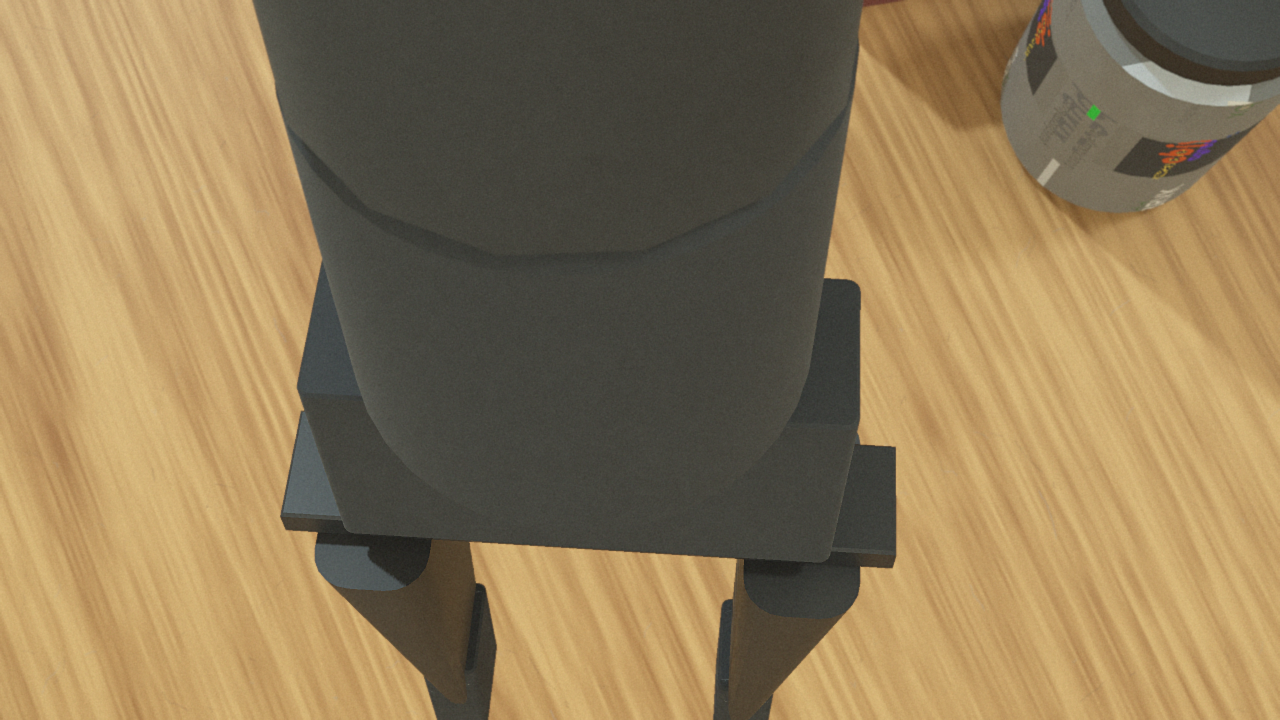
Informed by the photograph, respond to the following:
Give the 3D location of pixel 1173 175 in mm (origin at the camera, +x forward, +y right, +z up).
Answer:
(521, 162, 56)

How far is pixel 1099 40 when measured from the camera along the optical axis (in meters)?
0.462

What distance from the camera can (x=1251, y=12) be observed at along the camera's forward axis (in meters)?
0.442

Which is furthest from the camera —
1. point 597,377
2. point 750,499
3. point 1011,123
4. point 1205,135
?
point 1011,123

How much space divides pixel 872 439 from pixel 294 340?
19.0 centimetres

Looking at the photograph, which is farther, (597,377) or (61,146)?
(61,146)

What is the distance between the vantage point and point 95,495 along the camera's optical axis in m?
0.550

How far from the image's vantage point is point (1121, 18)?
1.477 feet

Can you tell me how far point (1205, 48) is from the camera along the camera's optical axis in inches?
17.34

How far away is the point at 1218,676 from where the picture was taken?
0.537m

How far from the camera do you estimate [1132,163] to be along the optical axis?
1.679 feet

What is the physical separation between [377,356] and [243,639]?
1.200ft

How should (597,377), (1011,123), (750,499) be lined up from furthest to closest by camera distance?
(1011,123) > (750,499) > (597,377)

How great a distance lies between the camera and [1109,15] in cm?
45.6

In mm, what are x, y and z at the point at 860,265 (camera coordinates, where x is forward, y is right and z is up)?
(563, 72, 31)

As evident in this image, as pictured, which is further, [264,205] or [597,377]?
[264,205]

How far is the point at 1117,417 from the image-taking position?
0.553 metres

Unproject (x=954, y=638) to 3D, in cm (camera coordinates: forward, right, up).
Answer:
(54.0, 9.9, -8.8)

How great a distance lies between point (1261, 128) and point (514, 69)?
1.588ft

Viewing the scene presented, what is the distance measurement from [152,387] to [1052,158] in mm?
297

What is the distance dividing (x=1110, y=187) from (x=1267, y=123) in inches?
2.98

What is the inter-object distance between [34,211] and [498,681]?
218 millimetres

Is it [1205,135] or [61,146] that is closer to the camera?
[1205,135]
